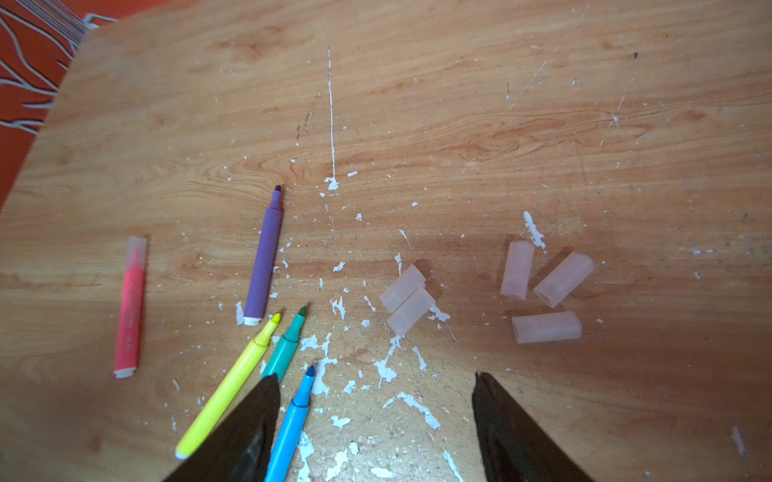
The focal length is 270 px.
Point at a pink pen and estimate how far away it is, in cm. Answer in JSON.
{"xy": [127, 350], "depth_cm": 25.7}
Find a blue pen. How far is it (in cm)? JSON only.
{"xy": [296, 415], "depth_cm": 19.7}
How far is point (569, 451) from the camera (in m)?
0.159
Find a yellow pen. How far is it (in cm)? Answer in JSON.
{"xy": [221, 399], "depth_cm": 21.6}
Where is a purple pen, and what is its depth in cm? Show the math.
Pixel: (272, 221)
Opposite edges: (251, 325), (277, 185)
Size in pixels = √((277 - 251)² + (325 - 185)²) = 142 px
Real size ≈ 12.4 cm
Distance from the camera = focal length · real size / size in pixels = 270 · 12.4 / 142 = 23.6 cm
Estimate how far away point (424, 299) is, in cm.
19.8
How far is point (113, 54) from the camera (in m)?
0.475
